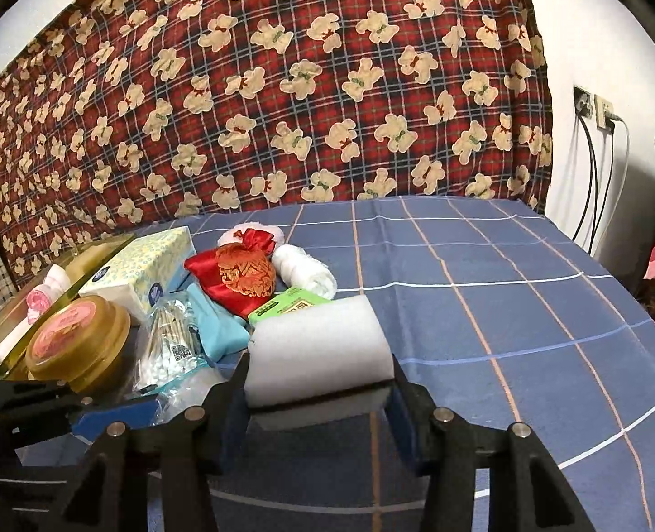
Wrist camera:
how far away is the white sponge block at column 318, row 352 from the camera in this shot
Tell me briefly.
The depth of the white sponge block at column 318, row 352 is 99 mm.
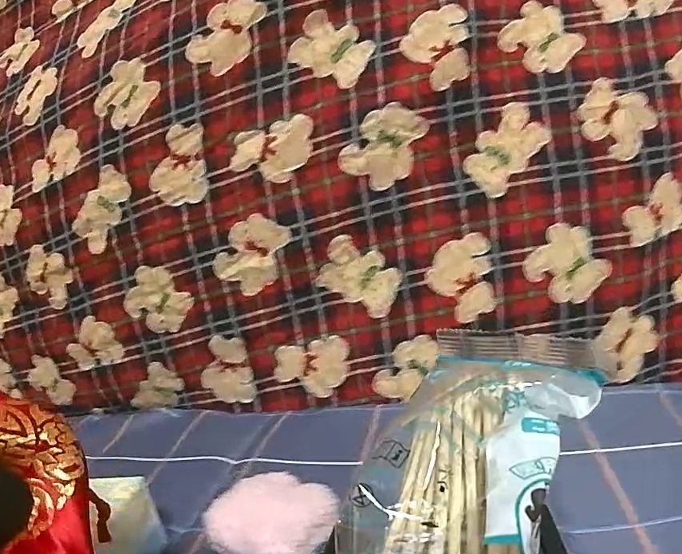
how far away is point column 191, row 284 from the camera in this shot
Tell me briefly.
The depth of point column 191, row 284 is 460 mm.
